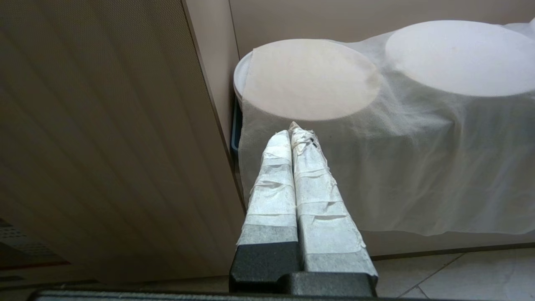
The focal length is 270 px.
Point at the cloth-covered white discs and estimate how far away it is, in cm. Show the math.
Pixel: (309, 77)
Edge pixels: (247, 75), (381, 84)
Size in the image = √((381 − 247)² + (84 − 75)²) = 134 px
Real size ≈ 20.7 cm
Distance from the camera = focal length × real size / size in the image = 270 × 20.7 / 134 = 41.7 cm
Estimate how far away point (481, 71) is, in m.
0.398
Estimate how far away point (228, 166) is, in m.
0.430
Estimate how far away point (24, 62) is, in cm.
30.0
